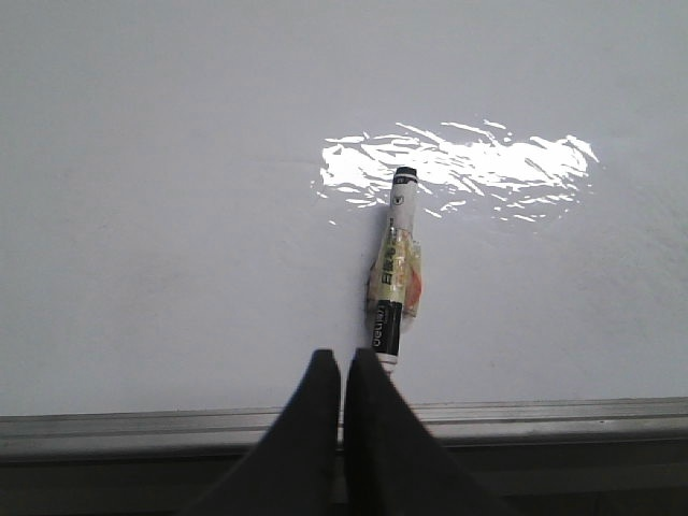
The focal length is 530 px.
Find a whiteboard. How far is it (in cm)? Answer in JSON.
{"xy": [191, 149], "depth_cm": 32.9}
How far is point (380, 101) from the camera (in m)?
0.36
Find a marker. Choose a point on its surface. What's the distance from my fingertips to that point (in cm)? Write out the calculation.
Where the fingertips would meet: at (342, 387), depth ≈ 11.6 cm
Marker: at (395, 278), depth ≈ 28.5 cm
Ahead = object depth - fingertip depth = 28.5 - 11.6 = 16.9 cm
Right of the fingertips ≈ 2.8 cm
Down from the fingertips ≈ -1.0 cm
Total distance = sqrt(ahead^2 + right^2 + down^2) = sqrt(16.9^2 + 2.8^2 + (-1.0)^2) = 17.2 cm
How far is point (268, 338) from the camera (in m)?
0.29
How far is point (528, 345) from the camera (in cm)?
30.7
